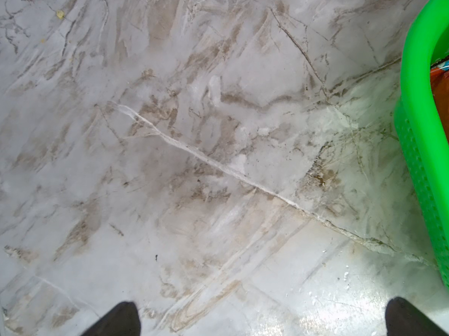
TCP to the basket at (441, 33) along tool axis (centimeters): 11.3
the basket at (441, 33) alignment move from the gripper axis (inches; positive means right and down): (4.4, -3.4)
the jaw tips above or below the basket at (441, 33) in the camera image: below
